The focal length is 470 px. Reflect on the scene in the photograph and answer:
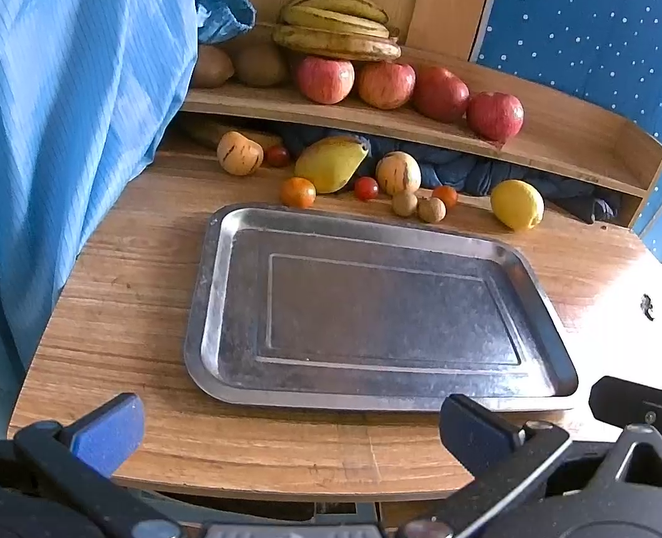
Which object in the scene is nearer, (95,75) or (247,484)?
(247,484)

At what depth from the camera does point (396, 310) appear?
14.44 inches

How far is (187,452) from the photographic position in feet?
0.782

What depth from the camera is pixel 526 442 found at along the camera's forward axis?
92 millimetres

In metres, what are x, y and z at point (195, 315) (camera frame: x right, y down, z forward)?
(-0.090, 0.031, 0.302)

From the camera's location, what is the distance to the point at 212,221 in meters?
0.381

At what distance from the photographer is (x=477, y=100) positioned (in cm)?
51.5

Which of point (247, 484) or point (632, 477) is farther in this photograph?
point (247, 484)

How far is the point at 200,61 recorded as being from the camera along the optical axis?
450 millimetres

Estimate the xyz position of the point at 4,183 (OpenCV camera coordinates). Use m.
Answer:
(-0.237, -0.066, 0.275)

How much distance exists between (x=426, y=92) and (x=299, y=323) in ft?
1.093

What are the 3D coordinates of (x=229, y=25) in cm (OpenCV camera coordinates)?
(-10.4, -26.5, 44.6)

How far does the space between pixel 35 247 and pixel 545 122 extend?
646 millimetres

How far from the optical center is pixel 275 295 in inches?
13.83

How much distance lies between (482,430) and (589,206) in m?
0.577

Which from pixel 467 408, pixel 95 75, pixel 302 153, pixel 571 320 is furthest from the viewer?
pixel 302 153

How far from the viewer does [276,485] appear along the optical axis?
0.772ft

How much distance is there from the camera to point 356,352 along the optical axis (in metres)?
0.327

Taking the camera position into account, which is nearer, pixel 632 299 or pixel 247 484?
pixel 247 484

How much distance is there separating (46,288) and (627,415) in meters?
0.384

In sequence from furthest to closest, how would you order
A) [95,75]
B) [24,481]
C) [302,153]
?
[302,153] > [95,75] > [24,481]

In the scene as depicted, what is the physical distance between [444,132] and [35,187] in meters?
0.424

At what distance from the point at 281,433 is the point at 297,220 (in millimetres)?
205
